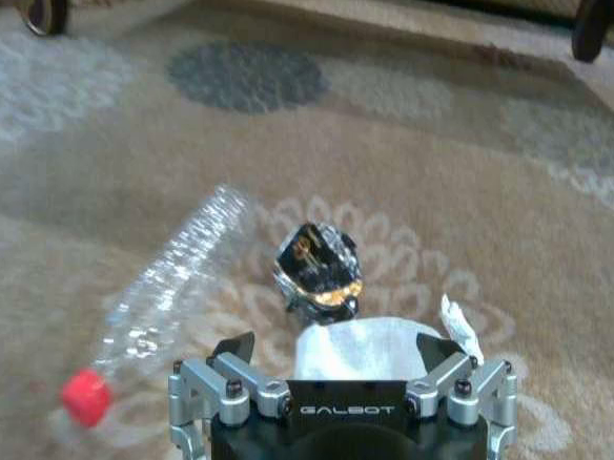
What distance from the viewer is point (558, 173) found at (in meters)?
0.612

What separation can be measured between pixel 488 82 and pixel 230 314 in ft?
2.849

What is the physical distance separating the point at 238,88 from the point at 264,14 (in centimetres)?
51.3

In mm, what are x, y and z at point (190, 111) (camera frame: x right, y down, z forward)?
(-214, -165, 638)

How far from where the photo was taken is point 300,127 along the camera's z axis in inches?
25.03

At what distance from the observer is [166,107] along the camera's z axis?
2.104ft

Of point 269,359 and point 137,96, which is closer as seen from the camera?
point 269,359

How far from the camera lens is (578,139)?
71.8 centimetres

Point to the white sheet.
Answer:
(363, 346)

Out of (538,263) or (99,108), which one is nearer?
(538,263)

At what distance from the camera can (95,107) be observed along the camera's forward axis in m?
0.616

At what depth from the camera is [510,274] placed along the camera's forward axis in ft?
1.404

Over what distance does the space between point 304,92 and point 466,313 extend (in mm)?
504

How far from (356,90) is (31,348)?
67.0cm

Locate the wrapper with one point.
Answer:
(318,271)

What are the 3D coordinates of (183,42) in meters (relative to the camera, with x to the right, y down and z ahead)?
(-0.312, -0.358, 0.874)

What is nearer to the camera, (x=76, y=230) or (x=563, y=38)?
(x=76, y=230)

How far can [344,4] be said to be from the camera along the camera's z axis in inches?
52.78

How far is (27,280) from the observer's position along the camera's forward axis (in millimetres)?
363
